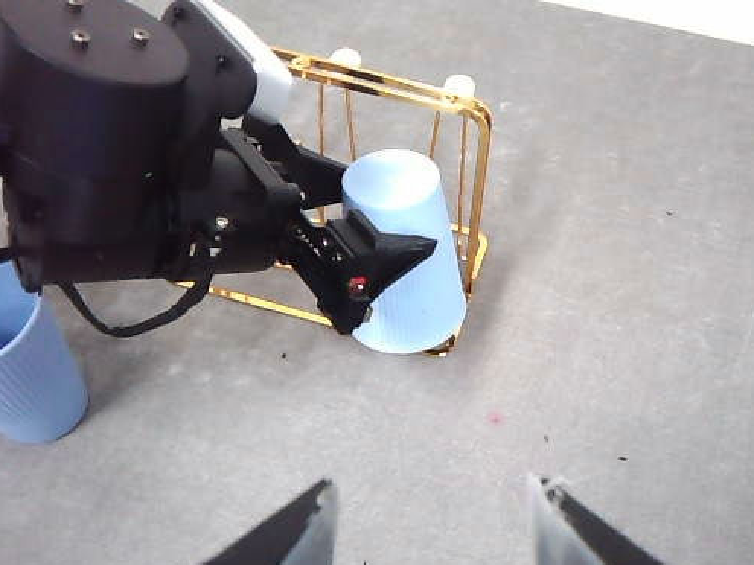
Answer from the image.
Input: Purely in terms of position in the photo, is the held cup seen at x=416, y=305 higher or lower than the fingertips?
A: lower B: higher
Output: B
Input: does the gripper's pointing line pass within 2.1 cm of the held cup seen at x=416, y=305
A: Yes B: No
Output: B
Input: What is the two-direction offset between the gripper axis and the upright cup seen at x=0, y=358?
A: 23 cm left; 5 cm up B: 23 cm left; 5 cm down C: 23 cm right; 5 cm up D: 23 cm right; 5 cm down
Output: B
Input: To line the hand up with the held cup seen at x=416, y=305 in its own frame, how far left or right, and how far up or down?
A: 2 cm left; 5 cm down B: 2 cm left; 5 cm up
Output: A
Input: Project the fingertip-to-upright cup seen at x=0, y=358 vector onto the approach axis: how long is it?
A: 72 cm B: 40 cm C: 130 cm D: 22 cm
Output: D
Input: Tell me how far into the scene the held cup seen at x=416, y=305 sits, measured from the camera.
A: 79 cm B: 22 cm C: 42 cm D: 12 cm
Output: C
